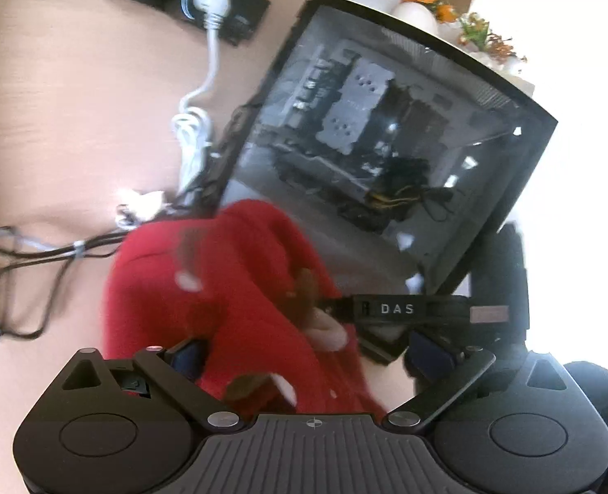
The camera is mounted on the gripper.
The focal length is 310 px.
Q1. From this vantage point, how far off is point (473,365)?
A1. 0.080 m

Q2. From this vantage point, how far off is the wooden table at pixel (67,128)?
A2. 0.222 m

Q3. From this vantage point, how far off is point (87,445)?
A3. 0.043 m

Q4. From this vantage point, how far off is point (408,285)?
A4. 0.382 m

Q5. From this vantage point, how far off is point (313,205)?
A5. 0.426 m

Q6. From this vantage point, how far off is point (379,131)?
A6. 0.359 m

